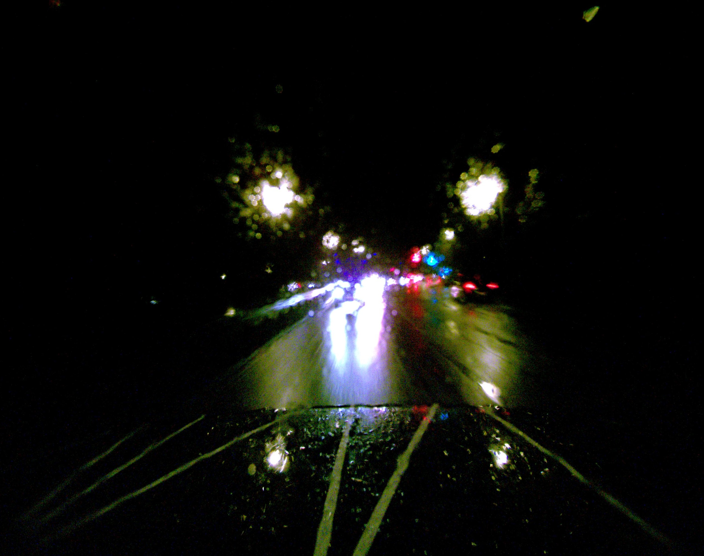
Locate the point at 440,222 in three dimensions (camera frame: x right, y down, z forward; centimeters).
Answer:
(1395, -935, 3948)

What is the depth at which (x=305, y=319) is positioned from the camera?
9482 millimetres

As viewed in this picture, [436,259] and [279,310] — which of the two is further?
[436,259]

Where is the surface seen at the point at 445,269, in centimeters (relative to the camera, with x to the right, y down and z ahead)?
(2091, -249, 5585)

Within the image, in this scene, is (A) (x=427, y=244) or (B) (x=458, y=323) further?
(A) (x=427, y=244)

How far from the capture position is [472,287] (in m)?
13.3

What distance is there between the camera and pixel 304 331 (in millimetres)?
7883

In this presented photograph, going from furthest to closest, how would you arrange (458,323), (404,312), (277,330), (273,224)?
1. (273,224)
2. (404,312)
3. (458,323)
4. (277,330)

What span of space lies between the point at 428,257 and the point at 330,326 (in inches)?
2049

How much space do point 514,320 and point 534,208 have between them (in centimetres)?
955

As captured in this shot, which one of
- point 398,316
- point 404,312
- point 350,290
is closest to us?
point 398,316

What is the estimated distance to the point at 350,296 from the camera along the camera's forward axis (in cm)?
1352

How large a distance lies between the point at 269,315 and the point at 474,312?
8.64m

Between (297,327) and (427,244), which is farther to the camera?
(427,244)

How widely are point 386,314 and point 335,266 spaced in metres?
31.9

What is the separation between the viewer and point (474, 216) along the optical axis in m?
32.7

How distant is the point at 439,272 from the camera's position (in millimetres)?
56406

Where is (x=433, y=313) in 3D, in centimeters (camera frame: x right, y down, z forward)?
(348, 145, 1078)

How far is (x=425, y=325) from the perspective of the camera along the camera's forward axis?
8.47 meters

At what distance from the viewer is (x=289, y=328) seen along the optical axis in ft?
25.5

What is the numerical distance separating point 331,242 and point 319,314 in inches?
1411

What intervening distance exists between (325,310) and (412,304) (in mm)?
5315

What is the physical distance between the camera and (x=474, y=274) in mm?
37454
